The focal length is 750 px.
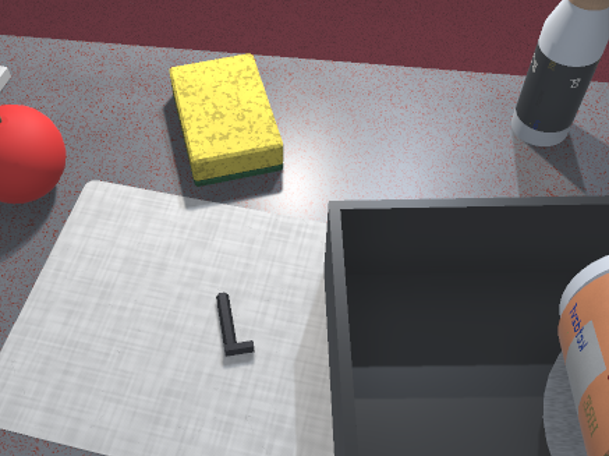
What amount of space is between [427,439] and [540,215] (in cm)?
15.2

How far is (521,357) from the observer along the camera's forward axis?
47.8 centimetres

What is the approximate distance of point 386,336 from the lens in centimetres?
48.5

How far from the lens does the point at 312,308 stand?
0.50m

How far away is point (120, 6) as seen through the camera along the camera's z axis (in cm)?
199.7

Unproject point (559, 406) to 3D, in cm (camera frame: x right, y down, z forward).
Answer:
(14.8, 10.4, 44.3)

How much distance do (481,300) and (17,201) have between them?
1.078 ft

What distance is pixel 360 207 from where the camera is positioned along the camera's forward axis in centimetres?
45.6

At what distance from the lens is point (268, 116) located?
567mm

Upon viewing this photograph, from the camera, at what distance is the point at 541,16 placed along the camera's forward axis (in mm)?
1984

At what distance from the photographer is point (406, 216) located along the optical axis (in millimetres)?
463

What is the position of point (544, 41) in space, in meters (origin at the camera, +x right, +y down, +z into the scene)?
(0.163, -0.127, 0.533)
